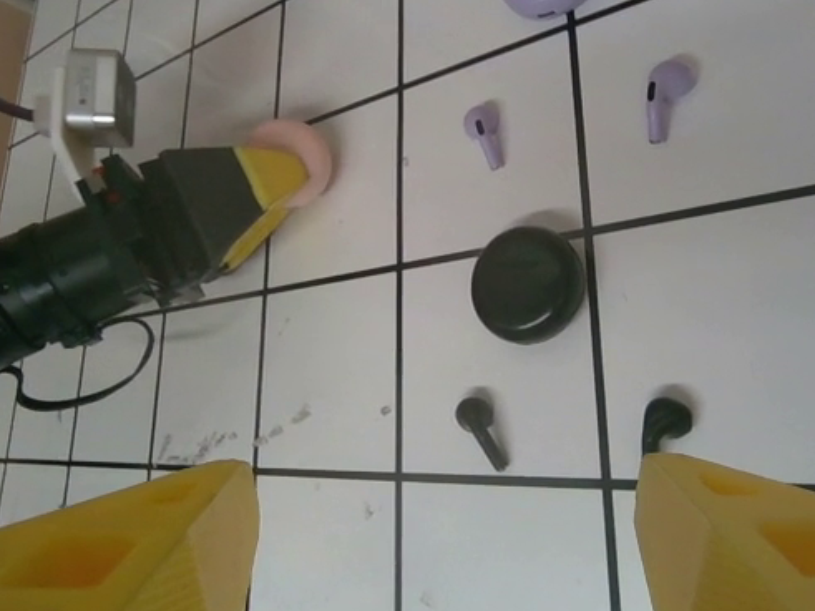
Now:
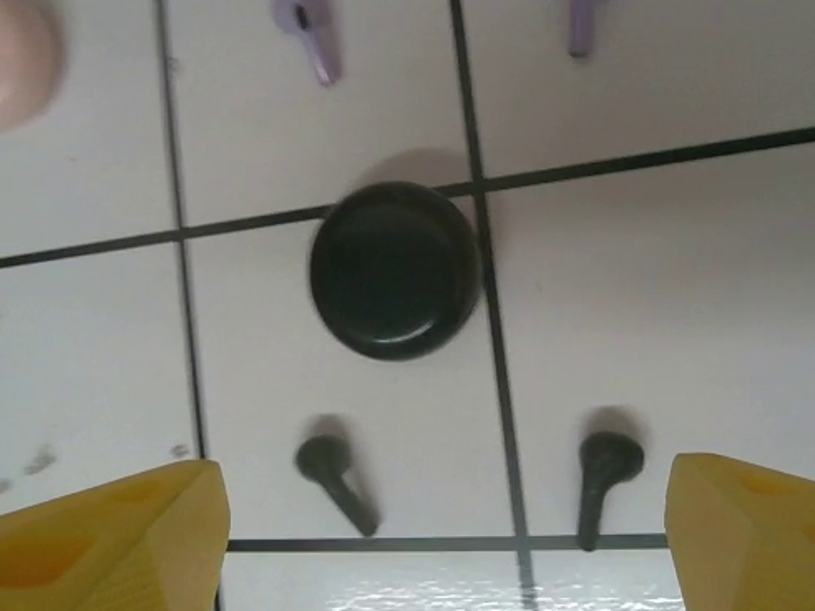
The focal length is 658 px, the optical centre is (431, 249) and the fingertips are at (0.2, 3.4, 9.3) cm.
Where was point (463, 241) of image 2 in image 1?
[571, 262]
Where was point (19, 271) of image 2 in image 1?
[302, 292]
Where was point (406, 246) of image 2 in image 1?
[532, 266]
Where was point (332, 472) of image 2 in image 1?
[480, 422]
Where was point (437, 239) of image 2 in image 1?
[552, 261]
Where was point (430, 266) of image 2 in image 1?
[547, 278]
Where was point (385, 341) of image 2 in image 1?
[516, 328]
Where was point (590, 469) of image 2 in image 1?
[648, 422]
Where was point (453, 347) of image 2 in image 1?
[563, 338]
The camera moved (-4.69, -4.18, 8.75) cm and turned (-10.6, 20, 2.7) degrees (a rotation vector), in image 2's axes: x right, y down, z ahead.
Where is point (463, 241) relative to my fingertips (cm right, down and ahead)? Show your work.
Same point in image 1: (571, 262)
Lens distortion: small
Without the rotation = (571, 262) rotated by (10.6, -20, -2.7) degrees = (336, 137)
Shift in x = 336 - 463 = -127 px
Pixels from centre = 336 - 431 = -95 px
Depth = (focal length × move right - pixels from centre × move ahead) / shift = (658 × (-4.69) - (-95) × 8.75) / (-127) = (-3086.02 - (-831.25)) / (-127) = -2254.77 / (-127) = 17.8 cm
Right of the camera = (x - centre x) × depth / focal length = (463 - 431) × 17.8 / 658 = 0.9 cm
Down from the camera = (y - centre y) × depth / focal length = (241 - 249) × 17.8 / 658 = -0.2 cm
Offset = (right, down, depth) - fingertips = (0.9, -0.2, 17.8) - (0.2, 3.4, 9.3) = (0.7, -3.6, 8.5) cm
Between the fingers? no
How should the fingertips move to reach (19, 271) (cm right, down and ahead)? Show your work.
Same point in image 1: (302, 292)
Lens distortion: small
Without the rotation = (302, 292) rotated by (10.6, -20, -2.7) degrees = (32, 179)
Shift in y = 179 - 271 = -92 px
Pixels from centre = 179 - 249 = -70 px
Depth = (focal length × move down - pixels from centre × move ahead) / shift = (658 × (-4.18) - (-70) × 8.75) / (-92) = (-2750.44 - (-612.5)) / (-92) = -2137.94 / (-92) = 23.2 cm
Right of the camera ≈ -14.7 cm
Down from the camera ≈ 0.8 cm
Offset = (right, down, depth) - fingertips = (-14.7, 0.8, 23.2) - (0.2, 3.4, 9.3) = (-14.9, -2.6, 13.9) cm
Between the fingers? no
